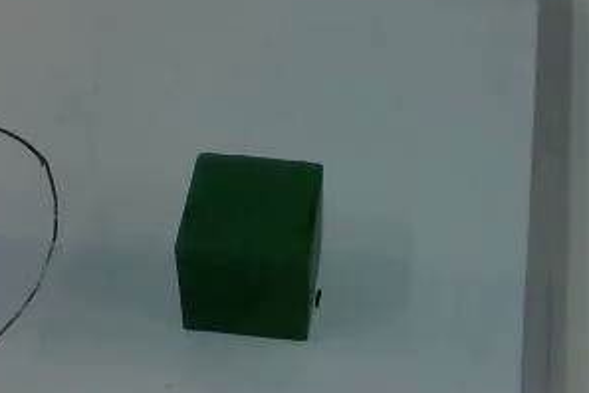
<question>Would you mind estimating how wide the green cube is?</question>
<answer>0.05m</answer>
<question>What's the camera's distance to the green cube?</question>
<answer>0.43m</answer>
